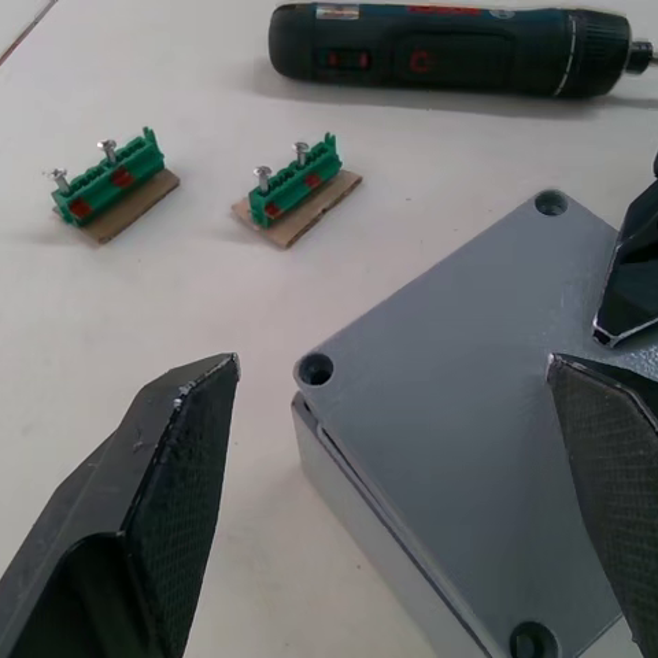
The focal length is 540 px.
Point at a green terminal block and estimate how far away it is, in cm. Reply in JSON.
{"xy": [291, 185], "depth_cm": 21.0}
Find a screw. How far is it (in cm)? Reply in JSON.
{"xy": [263, 172], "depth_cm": 19.9}
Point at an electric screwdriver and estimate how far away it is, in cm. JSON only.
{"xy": [570, 54], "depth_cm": 24.7}
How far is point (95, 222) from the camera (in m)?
0.208
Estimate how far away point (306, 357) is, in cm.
11.4
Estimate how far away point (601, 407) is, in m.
0.083
